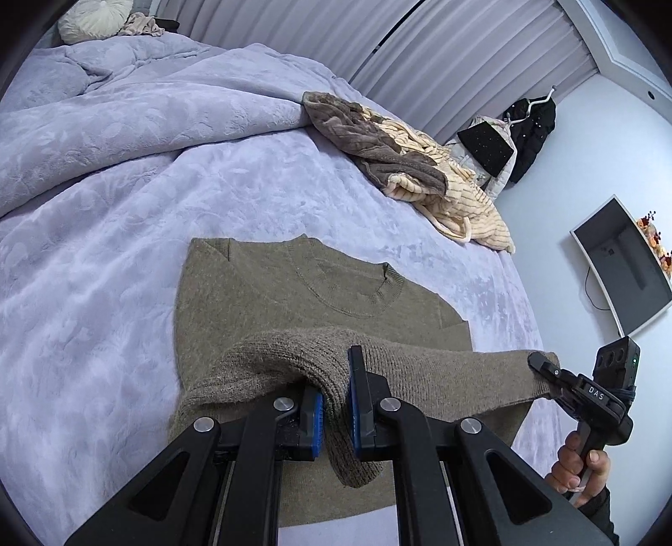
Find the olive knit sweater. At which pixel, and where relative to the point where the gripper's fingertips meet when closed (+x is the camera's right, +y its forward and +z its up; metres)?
[303,290], offset (-0.039, 0.156, 0.032)

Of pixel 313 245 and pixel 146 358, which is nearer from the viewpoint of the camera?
pixel 146 358

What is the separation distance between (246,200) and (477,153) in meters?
1.726

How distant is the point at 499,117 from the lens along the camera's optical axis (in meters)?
1.341

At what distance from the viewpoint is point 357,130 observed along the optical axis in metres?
0.502

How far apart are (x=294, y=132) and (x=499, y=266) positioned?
688 mm

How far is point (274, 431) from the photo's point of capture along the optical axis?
2.64 inches

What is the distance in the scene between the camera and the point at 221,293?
0.750 feet

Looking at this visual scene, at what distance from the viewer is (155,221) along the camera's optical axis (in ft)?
0.740

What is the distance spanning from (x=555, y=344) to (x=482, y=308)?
1.102 metres

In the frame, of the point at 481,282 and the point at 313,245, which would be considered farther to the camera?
the point at 481,282

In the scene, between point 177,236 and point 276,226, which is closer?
point 177,236

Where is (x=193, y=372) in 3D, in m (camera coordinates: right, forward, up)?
(-0.116, 0.178, -0.068)

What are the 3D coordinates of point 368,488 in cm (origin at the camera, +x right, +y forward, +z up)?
(3.0, 20.0, -19.9)

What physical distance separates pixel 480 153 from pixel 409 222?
57.48 inches

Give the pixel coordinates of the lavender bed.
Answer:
[105,261]

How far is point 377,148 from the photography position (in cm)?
49.9

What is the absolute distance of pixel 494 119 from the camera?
1314 mm

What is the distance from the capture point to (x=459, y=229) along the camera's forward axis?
632 mm
